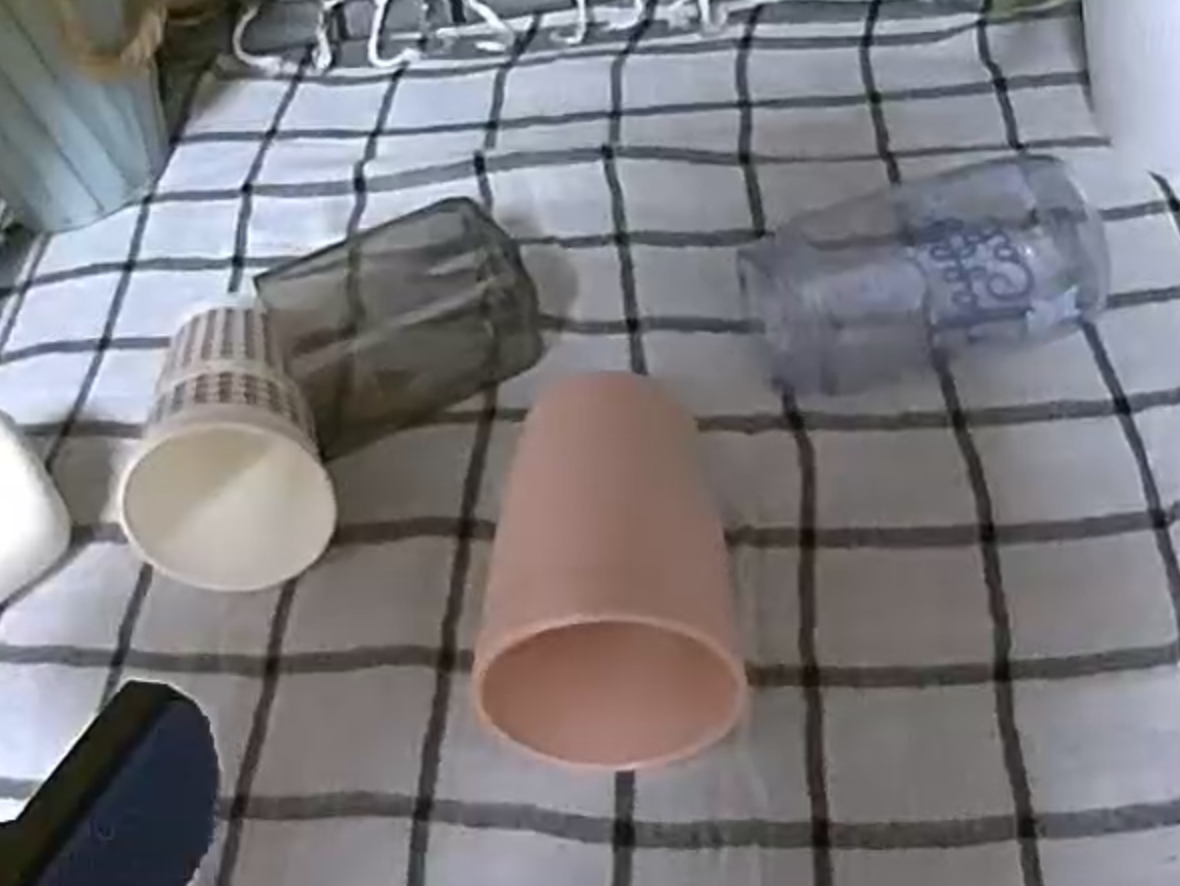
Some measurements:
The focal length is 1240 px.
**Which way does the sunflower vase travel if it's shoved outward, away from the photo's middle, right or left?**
left

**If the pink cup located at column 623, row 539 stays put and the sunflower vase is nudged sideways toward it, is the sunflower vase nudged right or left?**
right

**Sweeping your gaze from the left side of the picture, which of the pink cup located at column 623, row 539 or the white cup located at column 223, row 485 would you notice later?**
the pink cup

